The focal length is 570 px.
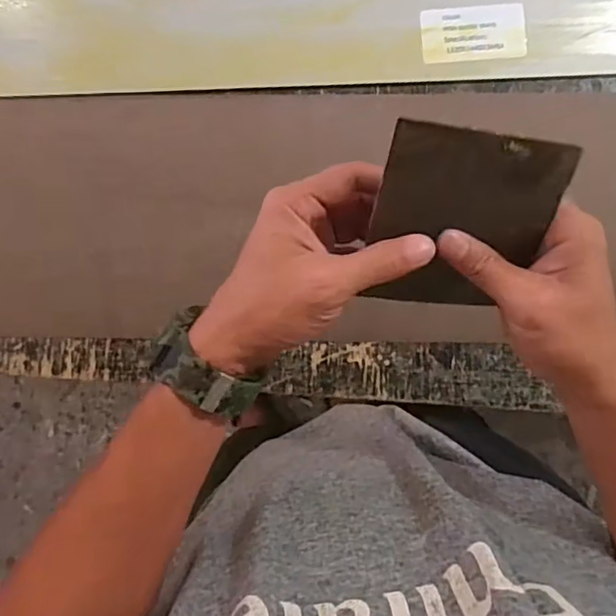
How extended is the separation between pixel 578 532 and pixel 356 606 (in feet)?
0.58

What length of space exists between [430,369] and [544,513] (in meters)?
0.19

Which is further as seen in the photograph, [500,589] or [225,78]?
[225,78]

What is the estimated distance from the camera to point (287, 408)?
1.51 meters

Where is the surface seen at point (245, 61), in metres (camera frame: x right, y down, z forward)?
(-0.063, -0.254, 0.562)

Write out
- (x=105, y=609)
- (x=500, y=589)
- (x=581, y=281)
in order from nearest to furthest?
1. (x=500, y=589)
2. (x=581, y=281)
3. (x=105, y=609)

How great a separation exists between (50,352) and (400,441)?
38.2 cm

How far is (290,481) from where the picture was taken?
0.41m

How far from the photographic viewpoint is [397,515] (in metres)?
0.36

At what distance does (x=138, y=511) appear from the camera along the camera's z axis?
13.18 inches

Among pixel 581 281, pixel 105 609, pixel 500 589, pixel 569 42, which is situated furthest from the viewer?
pixel 569 42

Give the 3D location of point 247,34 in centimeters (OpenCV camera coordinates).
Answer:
(-6.1, -28.0, 55.7)

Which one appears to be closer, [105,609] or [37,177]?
[105,609]

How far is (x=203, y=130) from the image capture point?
0.57 metres

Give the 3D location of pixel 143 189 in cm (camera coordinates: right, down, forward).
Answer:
(-16.5, -12.2, 56.8)

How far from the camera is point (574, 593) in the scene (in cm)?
33.3

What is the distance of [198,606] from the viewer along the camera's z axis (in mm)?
329

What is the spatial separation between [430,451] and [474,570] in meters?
0.20

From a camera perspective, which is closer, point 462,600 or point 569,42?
point 462,600

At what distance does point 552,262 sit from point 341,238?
0.412ft

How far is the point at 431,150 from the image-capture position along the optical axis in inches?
11.15

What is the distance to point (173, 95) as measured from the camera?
567 millimetres

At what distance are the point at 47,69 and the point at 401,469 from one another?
501 millimetres
